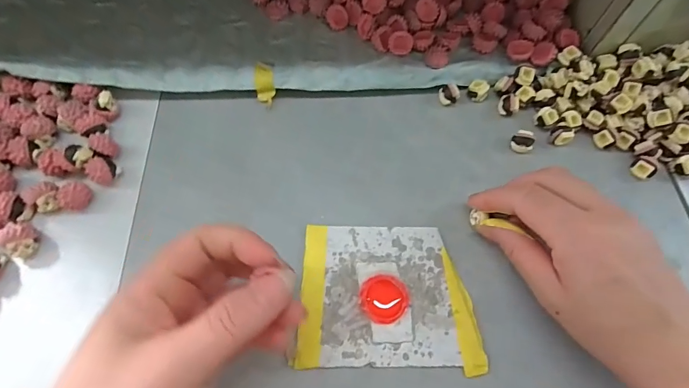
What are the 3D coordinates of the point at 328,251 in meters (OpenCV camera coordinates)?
(-0.011, 0.039, 0.256)

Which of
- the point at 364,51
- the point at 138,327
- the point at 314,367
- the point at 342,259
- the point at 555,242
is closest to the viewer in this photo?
the point at 138,327

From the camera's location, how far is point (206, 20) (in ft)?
1.11

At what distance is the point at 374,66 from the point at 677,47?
229 millimetres

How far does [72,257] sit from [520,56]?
0.37 meters

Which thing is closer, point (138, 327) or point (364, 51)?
point (138, 327)

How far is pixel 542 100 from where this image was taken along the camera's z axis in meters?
0.31

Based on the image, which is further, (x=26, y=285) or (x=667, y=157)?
(x=667, y=157)

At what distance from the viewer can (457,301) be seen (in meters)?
0.24

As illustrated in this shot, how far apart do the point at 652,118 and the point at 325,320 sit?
0.28 m

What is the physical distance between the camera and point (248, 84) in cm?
30.7

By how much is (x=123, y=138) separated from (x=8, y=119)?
3.12 inches

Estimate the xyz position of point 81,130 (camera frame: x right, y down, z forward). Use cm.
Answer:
(-19.6, -4.7, 28.2)

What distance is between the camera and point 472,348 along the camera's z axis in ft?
0.76

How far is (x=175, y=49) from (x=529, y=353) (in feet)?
1.14

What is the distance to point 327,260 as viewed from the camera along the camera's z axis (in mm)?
254

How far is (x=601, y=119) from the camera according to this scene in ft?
0.97

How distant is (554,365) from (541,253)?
72mm

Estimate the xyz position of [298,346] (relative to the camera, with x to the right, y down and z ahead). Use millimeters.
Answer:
(-28, 94, 232)

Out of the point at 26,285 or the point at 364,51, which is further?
the point at 364,51

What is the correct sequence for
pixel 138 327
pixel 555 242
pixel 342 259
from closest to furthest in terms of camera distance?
pixel 138 327 → pixel 555 242 → pixel 342 259

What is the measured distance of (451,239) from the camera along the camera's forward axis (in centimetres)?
26.5

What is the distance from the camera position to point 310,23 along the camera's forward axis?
1.097ft
